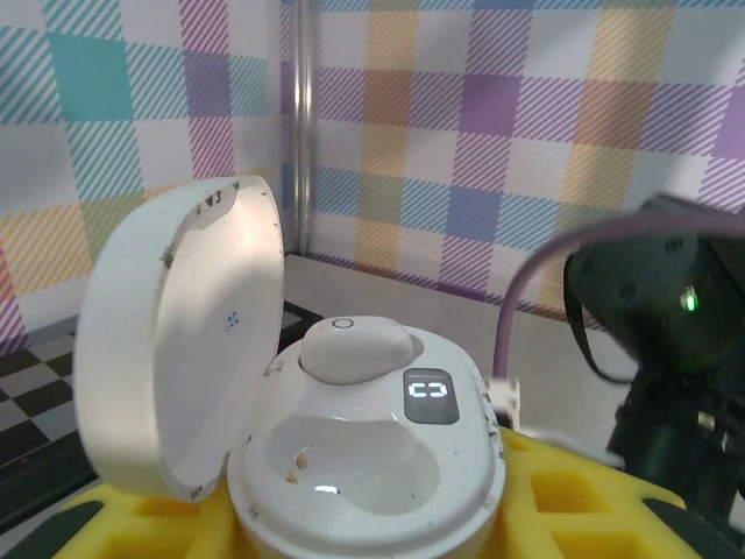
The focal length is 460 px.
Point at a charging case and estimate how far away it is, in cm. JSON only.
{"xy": [338, 472], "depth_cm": 6.0}
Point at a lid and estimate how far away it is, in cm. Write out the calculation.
Position in the image: (179, 323)
Endpoints: (156, 495), (198, 182)
Apparent size = √((198 − 156)² + (495 − 182)²) = 316 px
Real size ≈ 4.1 cm
Distance = focal length × real size / apparent size = 460 × 4.1 / 316 = 6.0 cm
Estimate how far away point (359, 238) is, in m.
0.897
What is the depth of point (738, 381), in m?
0.217
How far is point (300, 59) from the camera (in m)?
0.803
